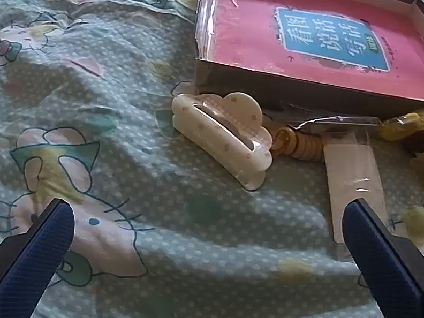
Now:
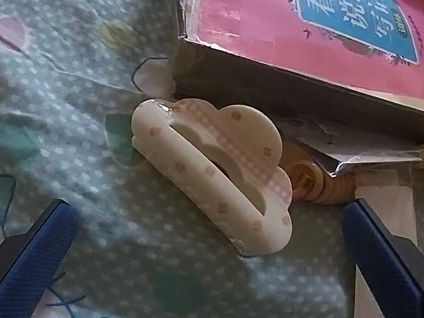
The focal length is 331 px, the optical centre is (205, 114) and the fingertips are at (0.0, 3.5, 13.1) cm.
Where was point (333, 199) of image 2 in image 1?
[307, 155]
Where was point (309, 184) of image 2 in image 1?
[286, 142]
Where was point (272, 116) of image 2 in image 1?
[259, 101]
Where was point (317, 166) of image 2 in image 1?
[290, 129]
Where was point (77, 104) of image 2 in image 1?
[137, 105]
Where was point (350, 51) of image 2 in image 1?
[326, 66]
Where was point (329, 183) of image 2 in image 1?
[301, 140]
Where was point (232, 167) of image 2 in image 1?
[232, 128]
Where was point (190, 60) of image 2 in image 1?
[205, 72]
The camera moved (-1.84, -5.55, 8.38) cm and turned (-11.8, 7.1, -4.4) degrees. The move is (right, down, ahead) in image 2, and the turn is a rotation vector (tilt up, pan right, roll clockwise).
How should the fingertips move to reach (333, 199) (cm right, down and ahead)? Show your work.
In image 1: (307, 155)
Lens distortion: significant, but it mostly cancels in the depth
With the camera's turn undone = (307, 155) rotated by (11.8, -7.1, 4.4) degrees = (262, 92)
Parallax in y = 92 − 199 = -107 px
Pixels from centre = 92 − 114 = -22 px
Depth = (focal length × move down − pixels from centre × move ahead) ÷ parallax = (331 × (-5.55) − (-22) × 8.38) ÷ (-107) = (-1837.05 − (-184.36)) ÷ (-107) = -1652.69 ÷ (-107) = 15.4 cm
Right of the camera ≈ 6.5 cm
Down from the camera ≈ 4.3 cm
From the fingertips = (right, down, depth) − fingertips = (6.5, 4.3, 15.4) − (0.0, 3.5, 13.1) = (6.5, 0.8, 2.3) cm
Between the fingers? no
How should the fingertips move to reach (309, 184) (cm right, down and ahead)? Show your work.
In image 1: (286, 142)
Lens distortion: small
With the camera's turn undone = (286, 142) rotated by (11.8, -7.1, 4.4) degrees = (244, 78)
Parallax in y = 78 − 184 = -106 px
Pixels from centre = 78 − 114 = -36 px
Depth = (focal length × move down − pixels from centre × move ahead) ÷ parallax = (331 × (-5.55) − (-36) × 8.38) ÷ (-106) = (-1837.05 − (-301.68)) ÷ (-106) = -1535.37 ÷ (-106) = 14.5 cm
Right of the camera ≈ 4.8 cm
Down from the camera ≈ 3.3 cm
From the fingertips = (right, down, depth) − fingertips = (4.8, 3.3, 14.5) − (0.0, 3.5, 13.1) = (4.8, -0.2, 1.4) cm
Between the fingers? maybe
